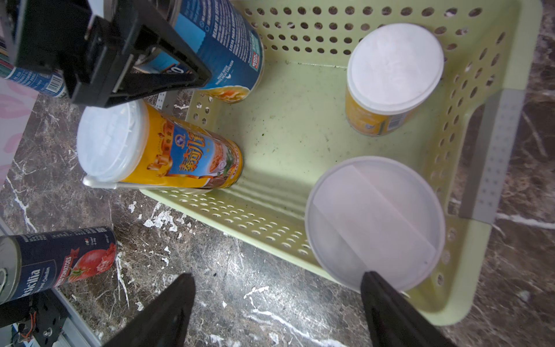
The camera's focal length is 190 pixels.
Q: The basket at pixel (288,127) — how much sideways and how much up or down to line up? Give it in centimeters. Answer in JSON. Positive means right and down.
A: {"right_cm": 1.4, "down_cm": -2.6}
Q: If we only count the gripper's forward direction, how far is the basket from the fingertips? Give it in centimeters. Answer in JSON.
A: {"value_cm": 18.7}
Q: Where does the dark can at pixel (47,259) sit, left or right, with respect to the gripper? Answer in JSON.
A: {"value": "left"}
Q: What advance is still needed to bring the fingertips level with the dark can at pixel (47,259)? Give it in centimeters. Answer in JSON.
A: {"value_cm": 11.0}
